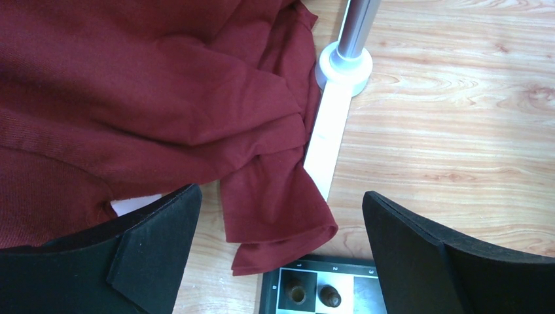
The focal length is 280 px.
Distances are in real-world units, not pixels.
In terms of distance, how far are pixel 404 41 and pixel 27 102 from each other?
0.364 metres

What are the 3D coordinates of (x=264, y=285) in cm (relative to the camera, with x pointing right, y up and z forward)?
(-1.6, -10.8, 24.2)

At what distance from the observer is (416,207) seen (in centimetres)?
28.1

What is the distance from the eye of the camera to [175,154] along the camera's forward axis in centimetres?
18.9

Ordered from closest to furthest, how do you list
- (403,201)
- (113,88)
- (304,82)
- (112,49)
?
(113,88), (112,49), (403,201), (304,82)

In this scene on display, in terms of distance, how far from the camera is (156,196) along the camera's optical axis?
0.808ft

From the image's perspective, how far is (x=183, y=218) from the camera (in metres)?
0.124

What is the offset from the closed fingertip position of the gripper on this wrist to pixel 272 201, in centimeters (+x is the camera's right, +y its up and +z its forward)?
(-0.8, -1.8, 9.9)

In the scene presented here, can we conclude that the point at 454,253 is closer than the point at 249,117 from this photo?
Yes

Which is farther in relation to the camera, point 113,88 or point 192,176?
point 192,176

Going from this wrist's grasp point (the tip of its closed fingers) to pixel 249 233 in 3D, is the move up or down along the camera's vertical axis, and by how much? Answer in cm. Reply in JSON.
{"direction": "down", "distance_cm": 4.2}

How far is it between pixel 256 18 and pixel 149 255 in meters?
0.269

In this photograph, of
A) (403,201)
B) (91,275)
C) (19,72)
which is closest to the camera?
(91,275)

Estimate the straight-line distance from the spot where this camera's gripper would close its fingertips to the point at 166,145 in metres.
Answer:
0.092

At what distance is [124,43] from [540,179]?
15.97 inches

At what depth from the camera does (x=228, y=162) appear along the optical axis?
0.245 m

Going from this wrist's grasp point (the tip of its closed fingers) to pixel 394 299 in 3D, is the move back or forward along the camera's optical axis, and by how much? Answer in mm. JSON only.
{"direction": "back", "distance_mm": 45}

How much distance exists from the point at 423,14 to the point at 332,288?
0.348m

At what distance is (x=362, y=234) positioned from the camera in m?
0.271

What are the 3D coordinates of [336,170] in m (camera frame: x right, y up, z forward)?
(0.056, -0.011, 0.291)

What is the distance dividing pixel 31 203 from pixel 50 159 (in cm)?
1.6

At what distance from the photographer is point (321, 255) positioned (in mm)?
251

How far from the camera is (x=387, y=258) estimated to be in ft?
0.368

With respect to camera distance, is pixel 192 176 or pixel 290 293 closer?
pixel 192 176

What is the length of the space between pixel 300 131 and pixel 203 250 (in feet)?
0.475

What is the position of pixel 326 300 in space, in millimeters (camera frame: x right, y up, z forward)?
(37, -117, 232)

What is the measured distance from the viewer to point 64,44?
0.438ft
